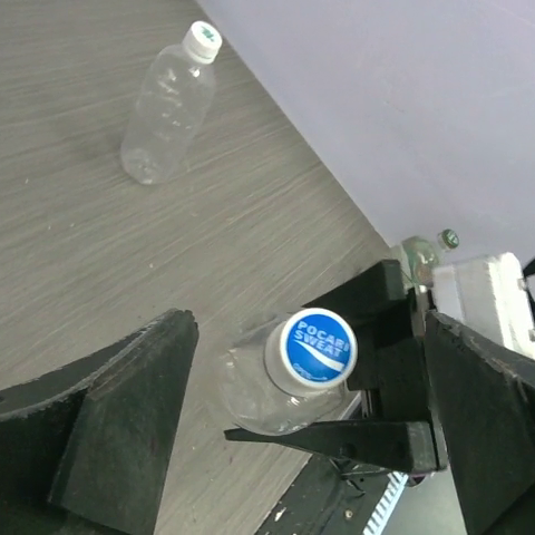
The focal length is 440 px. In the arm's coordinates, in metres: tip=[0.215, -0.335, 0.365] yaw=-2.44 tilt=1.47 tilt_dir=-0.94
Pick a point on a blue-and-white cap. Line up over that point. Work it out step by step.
Blue-and-white cap: pixel (318, 346)
Going straight down, the gripper lands at: (296, 331)
Gap right in the image ≈ 0.009 m
Gap up in the image ≈ -0.004 m
Image right, in the arm's axes = (cos(yaw), sin(yaw)) = (cos(-2.44), sin(-2.44)) = (-0.764, -0.645)
Image up, in the arm's axes = (-sin(yaw), cos(yaw)) = (0.645, -0.764)
Move = gap right × image right + gap up × image up = 0.009 × (-0.764, -0.645) + (-0.004) × (0.645, -0.764) = (-0.009, -0.003) m
New position = tip + move = (0.215, -0.335) + (-0.009, -0.003) = (0.206, -0.338) m
Length of the move = √((-0.009)² + (-0.003)²) = 0.009 m
Lined up already (within 0.02 m)? 0.009 < 0.02, so yes
